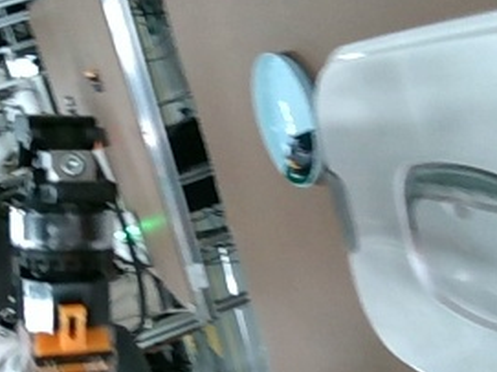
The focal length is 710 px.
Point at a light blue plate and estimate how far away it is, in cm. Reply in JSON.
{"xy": [281, 85], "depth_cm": 92.1}
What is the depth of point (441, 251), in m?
0.42
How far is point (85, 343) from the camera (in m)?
0.24
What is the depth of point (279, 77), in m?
0.92
